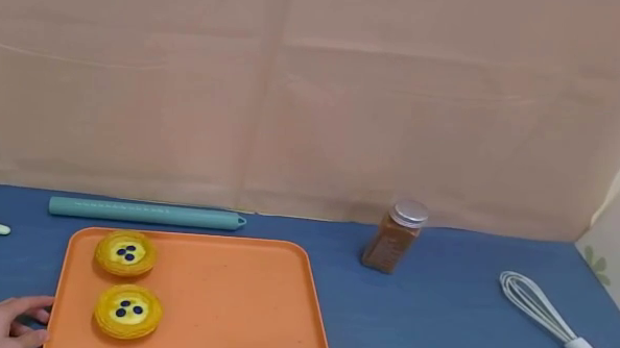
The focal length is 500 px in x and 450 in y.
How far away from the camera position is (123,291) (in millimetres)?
500

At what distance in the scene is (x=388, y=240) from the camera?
649 mm

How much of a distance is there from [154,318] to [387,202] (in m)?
0.38

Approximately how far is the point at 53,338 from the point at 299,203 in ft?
1.28

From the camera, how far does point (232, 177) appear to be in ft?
2.21

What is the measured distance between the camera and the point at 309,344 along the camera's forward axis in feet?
1.79

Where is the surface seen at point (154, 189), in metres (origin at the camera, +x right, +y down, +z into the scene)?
(-0.212, 0.021, 0.666)

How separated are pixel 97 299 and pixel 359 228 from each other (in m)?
0.41

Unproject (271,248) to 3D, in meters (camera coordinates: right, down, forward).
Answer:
(-0.048, 0.107, 0.648)

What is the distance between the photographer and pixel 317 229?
2.412 feet

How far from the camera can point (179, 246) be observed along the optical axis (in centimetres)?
60.9

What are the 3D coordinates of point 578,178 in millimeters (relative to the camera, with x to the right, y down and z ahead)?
(335, 14, 747)

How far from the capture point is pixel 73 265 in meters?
0.53

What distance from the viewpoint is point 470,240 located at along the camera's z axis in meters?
0.81

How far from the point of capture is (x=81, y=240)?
55.8 centimetres
